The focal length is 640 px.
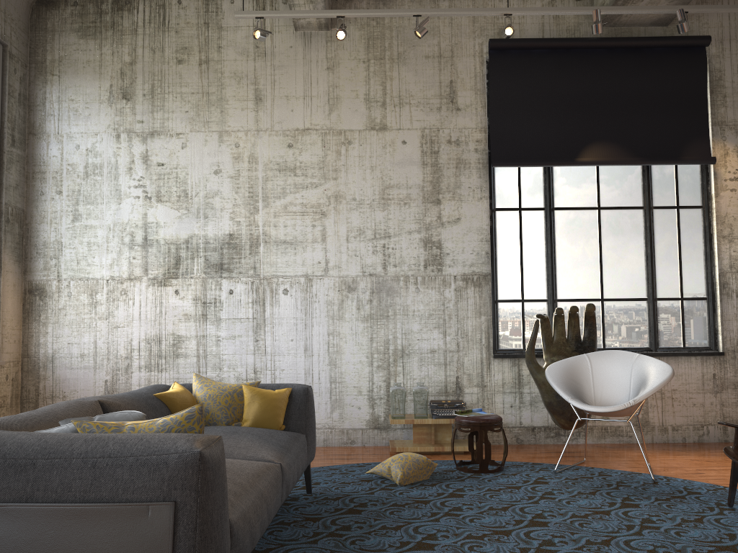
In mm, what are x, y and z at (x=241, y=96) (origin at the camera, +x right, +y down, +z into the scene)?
(-1435, -2269, 7207)

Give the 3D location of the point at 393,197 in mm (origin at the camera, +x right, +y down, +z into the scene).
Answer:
(269, -1109, 7120)

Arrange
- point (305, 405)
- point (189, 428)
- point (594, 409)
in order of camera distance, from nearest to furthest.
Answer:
point (189, 428), point (305, 405), point (594, 409)

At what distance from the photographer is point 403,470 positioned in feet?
16.5

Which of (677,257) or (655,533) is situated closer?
(655,533)

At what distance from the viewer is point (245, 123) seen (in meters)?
7.18

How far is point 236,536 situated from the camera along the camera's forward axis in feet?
7.83

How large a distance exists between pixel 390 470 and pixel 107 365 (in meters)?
3.61

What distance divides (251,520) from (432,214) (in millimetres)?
4999

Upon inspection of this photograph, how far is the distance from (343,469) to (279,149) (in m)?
3.60

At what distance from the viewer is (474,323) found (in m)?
7.02

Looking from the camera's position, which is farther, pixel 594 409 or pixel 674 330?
pixel 674 330

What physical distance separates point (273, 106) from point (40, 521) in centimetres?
597

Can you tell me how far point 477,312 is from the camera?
7030mm

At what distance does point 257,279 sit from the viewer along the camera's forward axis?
707 centimetres

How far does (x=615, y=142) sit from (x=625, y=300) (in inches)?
69.5

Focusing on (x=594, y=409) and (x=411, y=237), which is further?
(x=411, y=237)

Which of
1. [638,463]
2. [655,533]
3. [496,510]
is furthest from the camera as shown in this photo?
[638,463]

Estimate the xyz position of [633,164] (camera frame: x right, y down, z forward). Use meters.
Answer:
(2.91, -1.46, 7.02)

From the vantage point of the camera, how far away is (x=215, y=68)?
23.7ft

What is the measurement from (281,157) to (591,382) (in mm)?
4042

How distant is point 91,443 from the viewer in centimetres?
209

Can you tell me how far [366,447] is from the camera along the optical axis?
22.5ft
